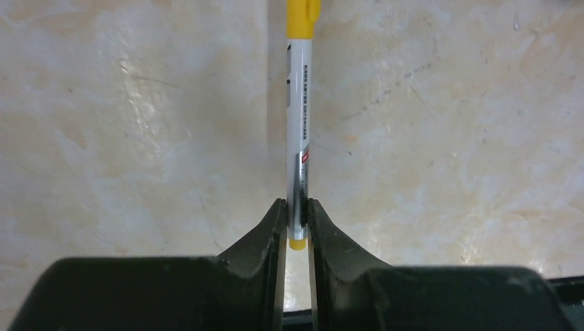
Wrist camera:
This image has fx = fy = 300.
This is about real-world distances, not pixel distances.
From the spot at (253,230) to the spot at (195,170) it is 0.068 meters.
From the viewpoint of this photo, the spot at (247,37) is 0.128 meters away.
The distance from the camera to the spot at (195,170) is 0.154 meters.
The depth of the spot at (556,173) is 0.178 meters.
